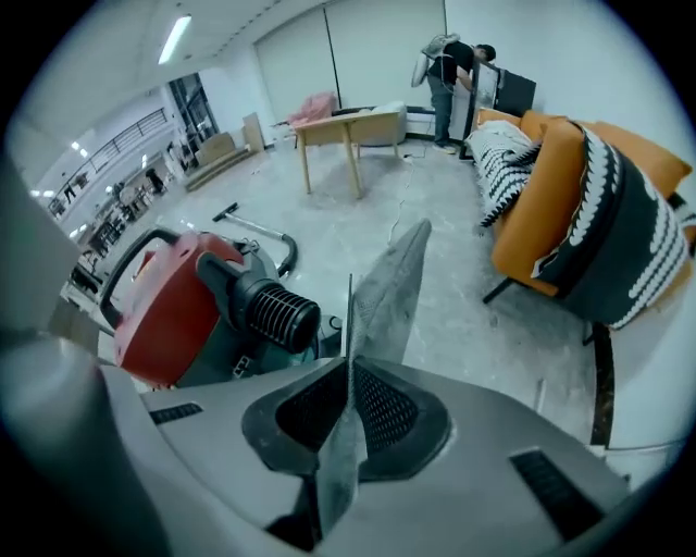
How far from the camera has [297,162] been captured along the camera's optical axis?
1.738 m

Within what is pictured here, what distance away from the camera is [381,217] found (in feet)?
2.668

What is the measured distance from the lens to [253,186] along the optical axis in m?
1.486

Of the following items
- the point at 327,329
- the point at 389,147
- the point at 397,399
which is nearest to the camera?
the point at 397,399

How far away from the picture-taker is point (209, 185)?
230.3 centimetres

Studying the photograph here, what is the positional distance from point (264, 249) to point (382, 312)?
84.0 cm

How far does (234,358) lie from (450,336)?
53.4 cm

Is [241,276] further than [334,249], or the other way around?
[334,249]

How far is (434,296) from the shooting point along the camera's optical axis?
0.525m

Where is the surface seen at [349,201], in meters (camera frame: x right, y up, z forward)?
(0.009, 0.470, 0.945)

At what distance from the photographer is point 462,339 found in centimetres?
42.7

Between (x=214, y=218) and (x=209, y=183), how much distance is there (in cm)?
252.5

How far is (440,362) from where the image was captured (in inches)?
15.90

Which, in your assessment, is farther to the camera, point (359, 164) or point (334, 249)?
point (359, 164)

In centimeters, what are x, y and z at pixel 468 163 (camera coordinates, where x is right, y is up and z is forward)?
(119.2, 114.8, 121.9)

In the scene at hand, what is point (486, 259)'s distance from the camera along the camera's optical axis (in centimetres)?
57.6

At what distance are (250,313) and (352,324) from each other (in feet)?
0.294
